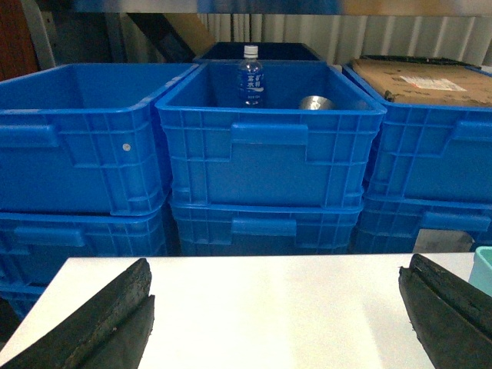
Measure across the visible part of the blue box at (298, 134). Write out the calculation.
True size: about 29.0 cm
Opposite edges: (165, 131), (374, 136)
Size in the image = sqrt((374 - 165)^2 + (136 - 131)^2) = 209 px
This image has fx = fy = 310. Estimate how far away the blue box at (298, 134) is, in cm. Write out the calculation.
Depth = focal length * true size / size in the image = 310 * 29.0 / 209 = 43.0 cm
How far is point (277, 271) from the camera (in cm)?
44.5
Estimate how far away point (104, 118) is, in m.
0.384
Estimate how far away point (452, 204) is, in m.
0.517
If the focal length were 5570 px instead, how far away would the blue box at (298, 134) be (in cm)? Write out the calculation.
Depth = focal length * true size / size in the image = 5570 * 29.0 / 209 = 772.9 cm
